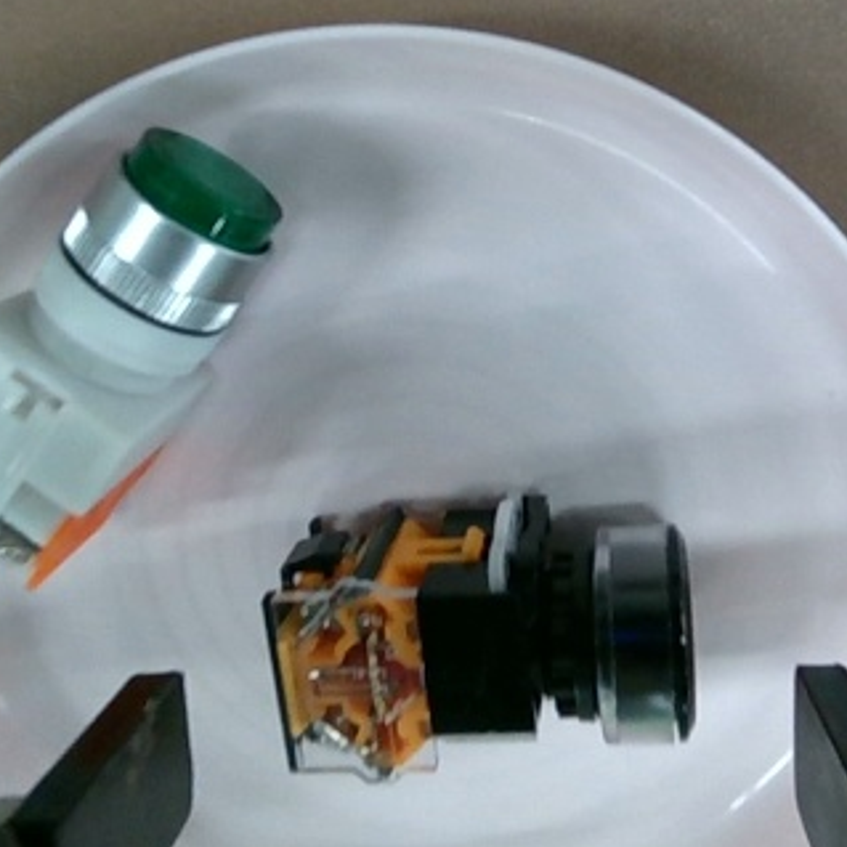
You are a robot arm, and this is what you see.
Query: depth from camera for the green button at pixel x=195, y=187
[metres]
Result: 0.146 metres.
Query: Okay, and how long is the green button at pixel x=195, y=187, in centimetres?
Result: 2.2 centimetres.
